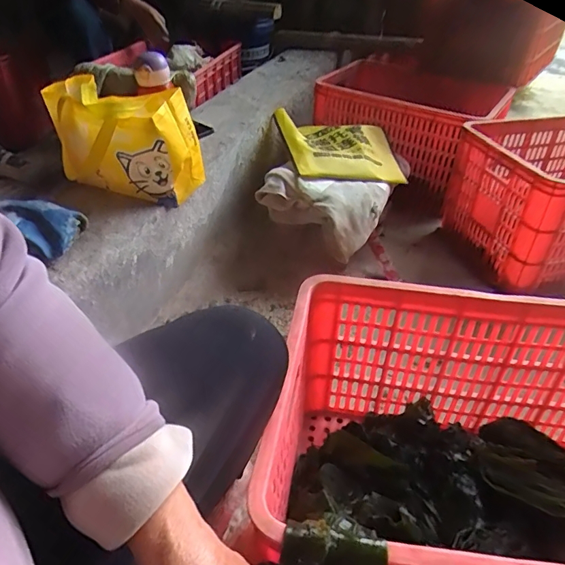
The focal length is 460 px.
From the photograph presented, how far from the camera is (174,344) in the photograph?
1.457ft

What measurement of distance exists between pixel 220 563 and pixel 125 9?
1.72 m

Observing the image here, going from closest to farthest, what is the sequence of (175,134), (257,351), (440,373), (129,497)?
(129,497), (257,351), (440,373), (175,134)

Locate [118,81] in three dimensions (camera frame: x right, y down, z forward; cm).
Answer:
(-44.3, -54.2, 124.6)

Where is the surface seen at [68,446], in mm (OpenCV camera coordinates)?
(-121, 93, 261)

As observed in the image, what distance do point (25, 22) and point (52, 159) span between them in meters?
0.41

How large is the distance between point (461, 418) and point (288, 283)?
47.2cm

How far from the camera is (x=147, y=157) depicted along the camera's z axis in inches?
32.40

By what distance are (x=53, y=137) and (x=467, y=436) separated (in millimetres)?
1513

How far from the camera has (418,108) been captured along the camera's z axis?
4.083 feet

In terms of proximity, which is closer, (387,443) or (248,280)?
(387,443)

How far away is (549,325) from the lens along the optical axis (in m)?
0.63

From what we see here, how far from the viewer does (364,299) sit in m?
0.65

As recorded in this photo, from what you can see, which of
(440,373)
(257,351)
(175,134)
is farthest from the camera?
(175,134)

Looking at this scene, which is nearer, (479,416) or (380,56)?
(479,416)

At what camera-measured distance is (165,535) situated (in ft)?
0.87

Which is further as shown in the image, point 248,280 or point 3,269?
point 248,280

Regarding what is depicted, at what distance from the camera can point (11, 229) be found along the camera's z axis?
290 mm

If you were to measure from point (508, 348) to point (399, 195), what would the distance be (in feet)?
2.22

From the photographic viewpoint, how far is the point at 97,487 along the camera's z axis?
0.861ft

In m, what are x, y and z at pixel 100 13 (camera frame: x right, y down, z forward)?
(-0.565, -0.833, 1.435)

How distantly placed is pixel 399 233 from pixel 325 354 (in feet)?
2.25

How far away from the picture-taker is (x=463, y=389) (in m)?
0.72
